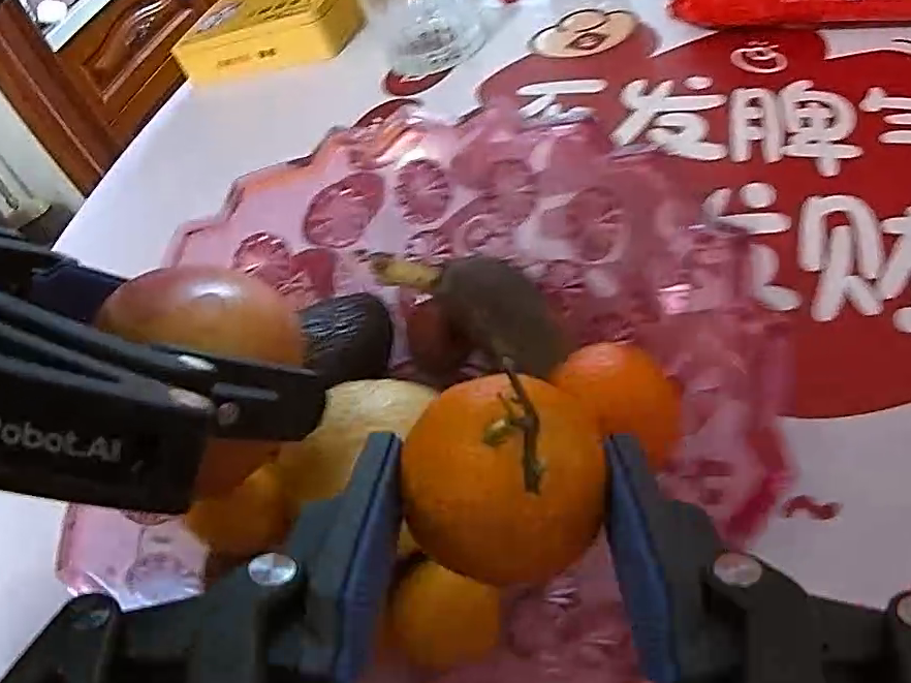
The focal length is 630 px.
**From where this photo was taken, how far away is the tangerine (m)? Answer in a sentence.**
The picture puts the tangerine at a depth of 0.101 meters.

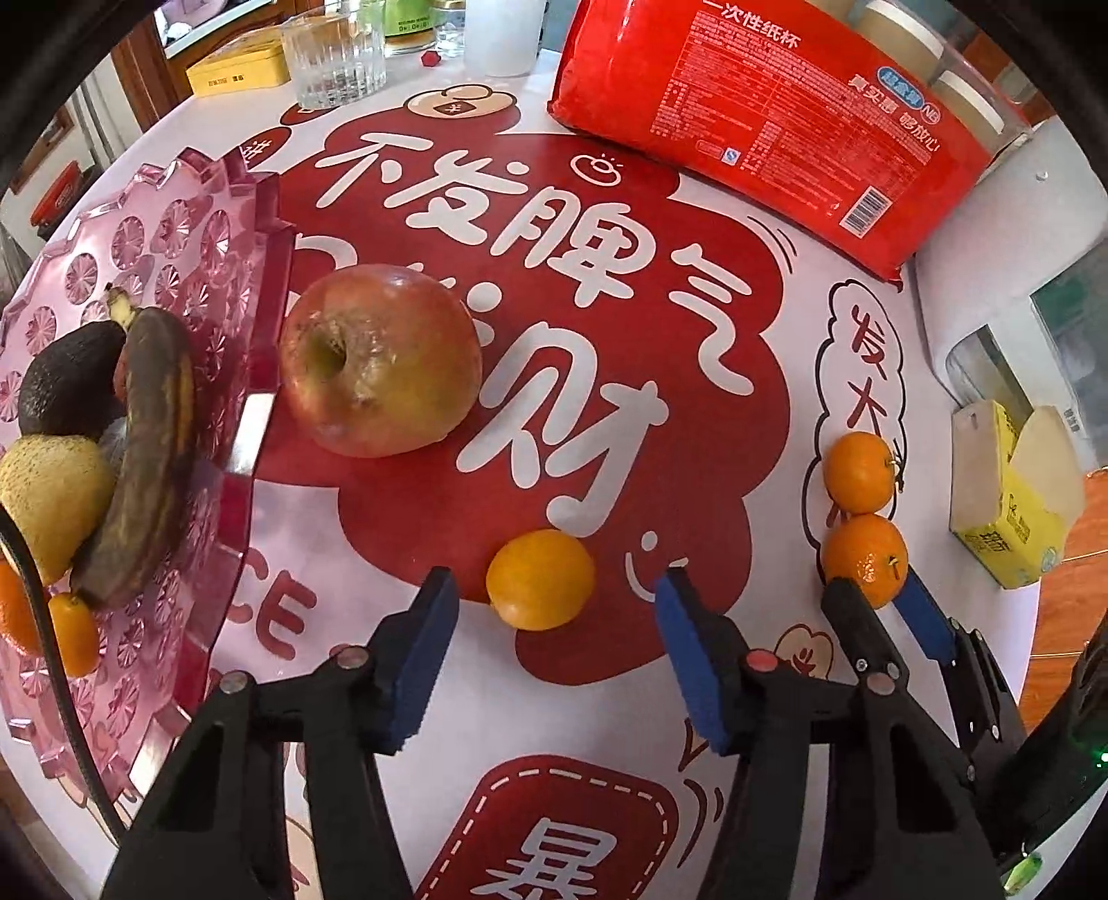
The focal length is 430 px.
**From where this photo was taken, how far away is the small orange (m)? Answer in a sentence.**
The picture puts the small orange at a depth of 0.124 meters.

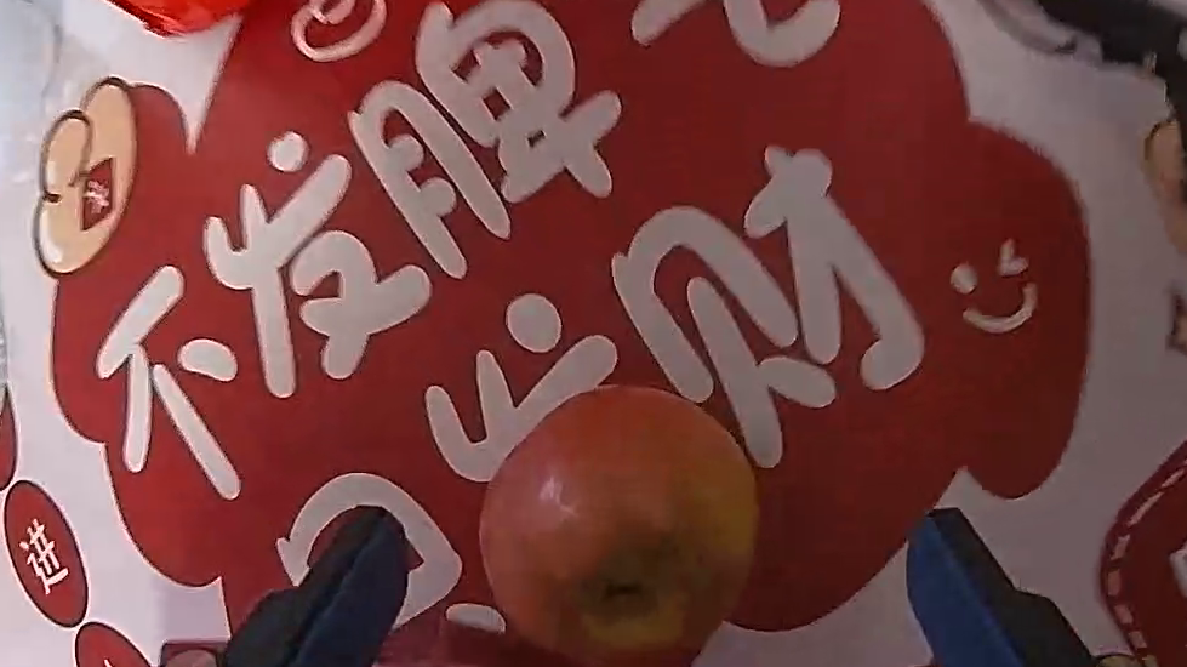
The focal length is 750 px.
**From where this photo was taken, how far away is the red-yellow apple (m)? Answer in a sentence.**
The picture puts the red-yellow apple at a depth of 0.151 meters.

